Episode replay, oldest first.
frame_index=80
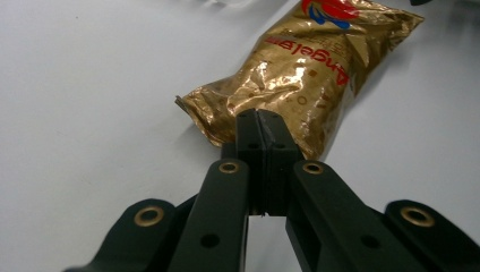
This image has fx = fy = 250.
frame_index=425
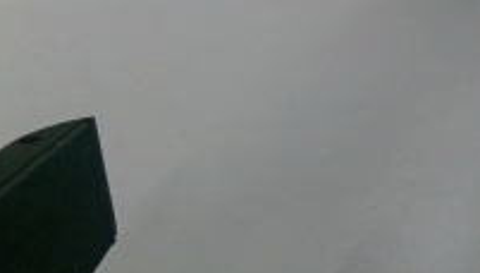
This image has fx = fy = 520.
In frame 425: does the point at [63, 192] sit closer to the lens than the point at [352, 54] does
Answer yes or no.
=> Yes.
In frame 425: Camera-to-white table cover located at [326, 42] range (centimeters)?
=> About 21.1 cm.
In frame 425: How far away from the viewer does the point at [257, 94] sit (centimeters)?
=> About 20.2 cm.
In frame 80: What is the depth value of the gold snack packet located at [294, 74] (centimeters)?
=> About 15.2 cm.
